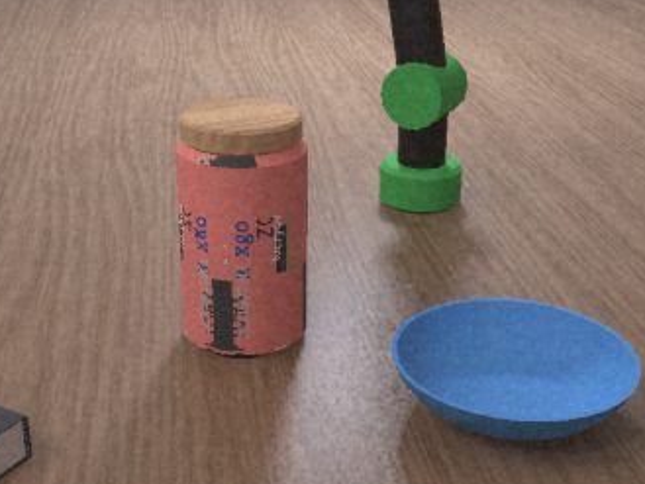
Between the point at (536,314) and the point at (461,414), the one that comes first in depth is the point at (461,414).
Looking through the camera, the point at (140,383) is about 591 millimetres away.
Between the jar at (244,226) and the point at (406,122), the one more in the foreground is the jar at (244,226).
Of the point at (496,324) and the point at (136,185), the camera is closer to the point at (496,324).
A string stretched from the point at (293,318) to the jar at (244,226) would measure 72 millimetres.
